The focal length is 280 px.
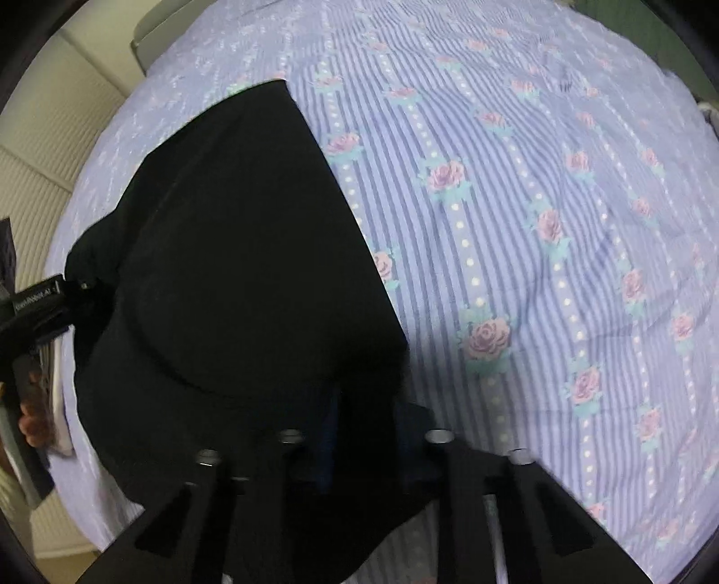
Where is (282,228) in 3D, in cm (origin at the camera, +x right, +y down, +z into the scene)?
(-4.2, -4.1, 13.6)

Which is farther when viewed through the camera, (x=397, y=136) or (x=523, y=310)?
(x=397, y=136)

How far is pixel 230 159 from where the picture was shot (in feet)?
0.501

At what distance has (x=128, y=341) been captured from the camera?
15.2cm

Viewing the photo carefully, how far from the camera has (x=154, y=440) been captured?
133mm

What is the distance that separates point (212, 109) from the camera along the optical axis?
173mm

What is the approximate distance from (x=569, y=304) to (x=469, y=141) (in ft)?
0.356

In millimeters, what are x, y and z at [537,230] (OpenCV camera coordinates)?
(90, -40, 120)

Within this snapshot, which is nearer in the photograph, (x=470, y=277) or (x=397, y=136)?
(x=470, y=277)

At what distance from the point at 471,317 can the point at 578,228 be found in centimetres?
8.5

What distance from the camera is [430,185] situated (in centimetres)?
13.5

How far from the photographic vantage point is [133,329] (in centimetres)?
15.2

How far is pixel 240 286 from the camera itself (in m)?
0.135

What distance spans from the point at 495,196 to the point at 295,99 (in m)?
0.173

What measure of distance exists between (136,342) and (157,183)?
5.25 inches

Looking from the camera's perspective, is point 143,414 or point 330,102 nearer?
point 143,414

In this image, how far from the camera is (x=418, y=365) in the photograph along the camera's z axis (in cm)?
12.2

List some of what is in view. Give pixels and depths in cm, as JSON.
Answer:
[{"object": "pants", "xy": [234, 252], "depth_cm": 14.0}, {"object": "bed", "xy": [562, 189], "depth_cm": 12.0}]
